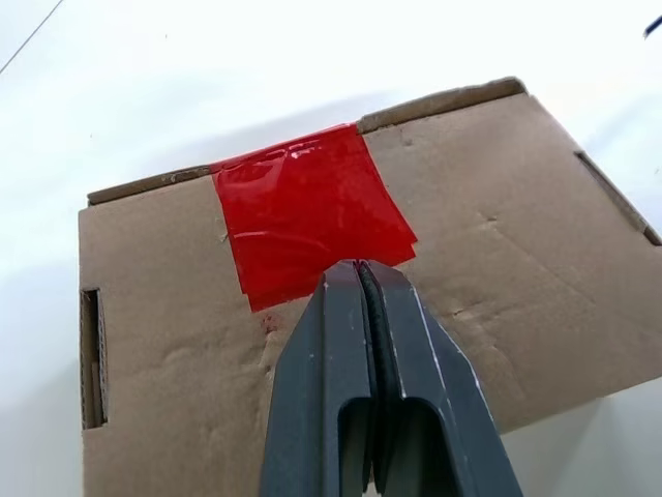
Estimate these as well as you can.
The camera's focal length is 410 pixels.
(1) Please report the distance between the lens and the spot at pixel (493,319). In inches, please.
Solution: Somewhere near 3.9 inches.
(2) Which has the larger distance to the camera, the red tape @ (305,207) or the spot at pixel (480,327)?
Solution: The red tape @ (305,207) is further.
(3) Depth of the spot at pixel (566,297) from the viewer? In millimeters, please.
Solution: Looks like 100 millimeters.
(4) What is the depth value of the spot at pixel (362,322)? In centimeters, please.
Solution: Somewhere near 6.8 centimeters.
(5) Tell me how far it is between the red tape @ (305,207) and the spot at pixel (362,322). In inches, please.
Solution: I'd say 2.2 inches.
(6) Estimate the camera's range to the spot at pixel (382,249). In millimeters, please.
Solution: That's 110 millimeters.
